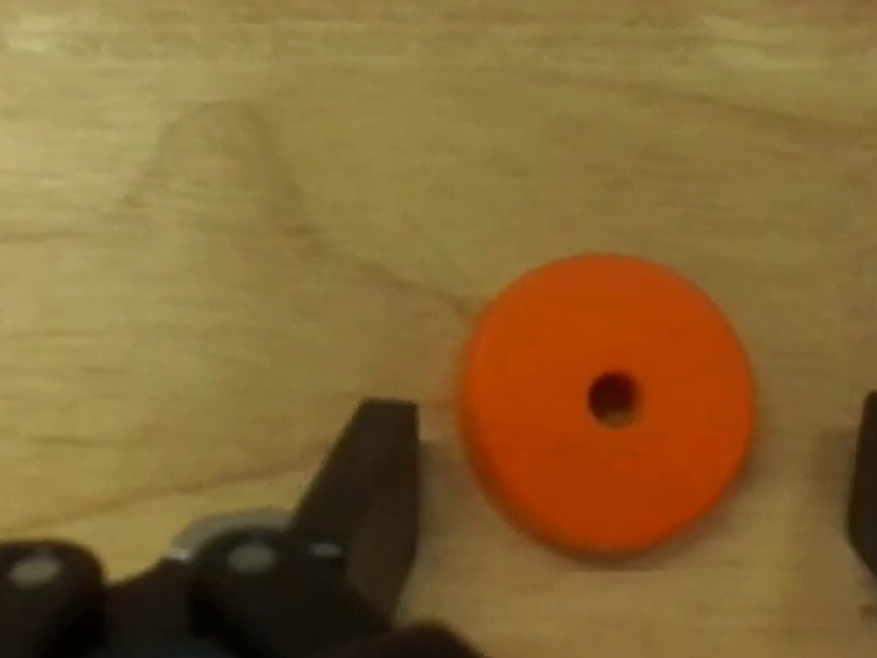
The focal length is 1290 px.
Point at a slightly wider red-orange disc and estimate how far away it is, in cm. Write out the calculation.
Position in the image: (607, 413)
Edges: (539, 268), (671, 533)
Size in the image = √((671 - 539)² + (533 - 268)²) = 296 px
Physical size ≈ 3.6 cm
Depth = focal length · physical size / size in the image = 1290 · 3.6 / 296 = 15.7 cm
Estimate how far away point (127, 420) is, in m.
0.164
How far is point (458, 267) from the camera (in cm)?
17.0
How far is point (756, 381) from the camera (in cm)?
17.0
